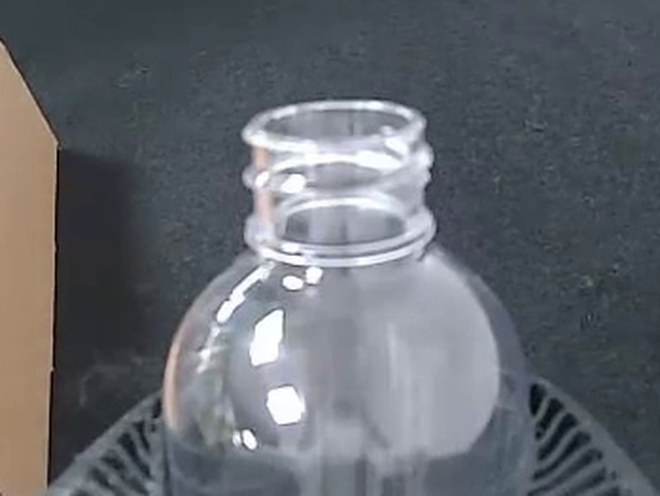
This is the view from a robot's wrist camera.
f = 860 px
Guess how far the cardboard box near (2, 292) is from the lens.

23.3 centimeters.

the depth at point (500, 40)?

28.9 centimeters.

So how far away from us is point (165, 137) in this picture?

29.8 centimeters.

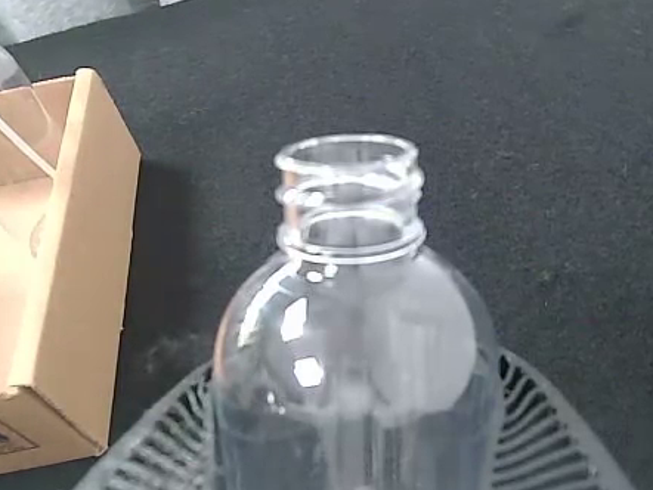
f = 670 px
Guess how far point (126, 67) is from the lens.

35.4 centimeters.

the depth at point (545, 362)?

21.2 centimeters.

So how far away from us is point (352, 43) in this picture?

32.4 centimeters.

